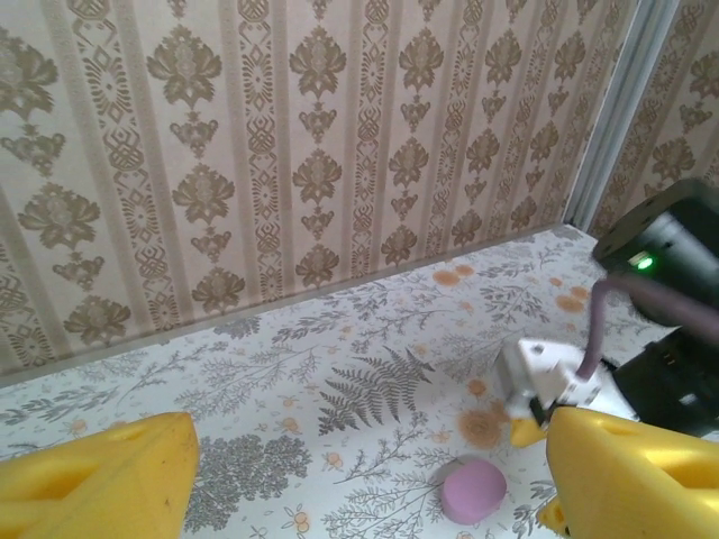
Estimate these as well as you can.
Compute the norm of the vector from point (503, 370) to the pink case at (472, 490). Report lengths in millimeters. 157mm
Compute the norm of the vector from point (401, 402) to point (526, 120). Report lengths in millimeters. 495mm
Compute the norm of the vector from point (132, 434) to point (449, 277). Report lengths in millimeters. 620mm
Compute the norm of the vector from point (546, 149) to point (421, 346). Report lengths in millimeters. 446mm
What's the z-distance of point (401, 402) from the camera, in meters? 0.47m
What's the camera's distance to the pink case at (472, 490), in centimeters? 37cm
